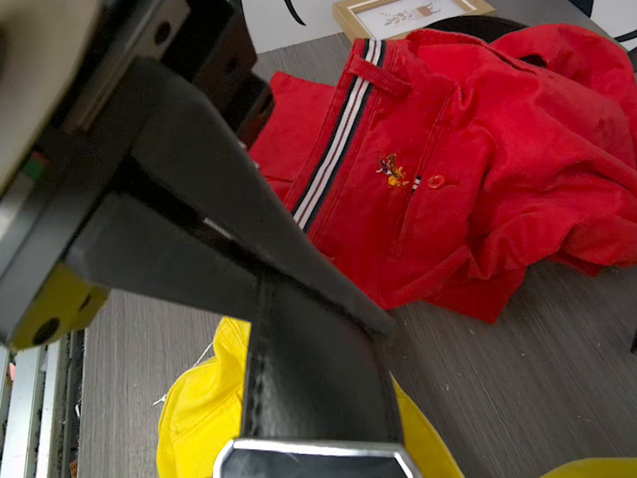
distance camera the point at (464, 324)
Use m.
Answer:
The depth is 0.363 metres.
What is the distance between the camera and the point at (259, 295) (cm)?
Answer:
Its depth is about 10.2 centimetres.
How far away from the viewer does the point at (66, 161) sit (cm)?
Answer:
The point at (66, 161) sits about 9.8 centimetres away.
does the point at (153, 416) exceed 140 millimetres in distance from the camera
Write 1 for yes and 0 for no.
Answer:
1
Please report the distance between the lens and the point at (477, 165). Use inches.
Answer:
Its depth is about 12.5 inches.
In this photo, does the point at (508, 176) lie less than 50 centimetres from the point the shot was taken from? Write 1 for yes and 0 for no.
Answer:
1
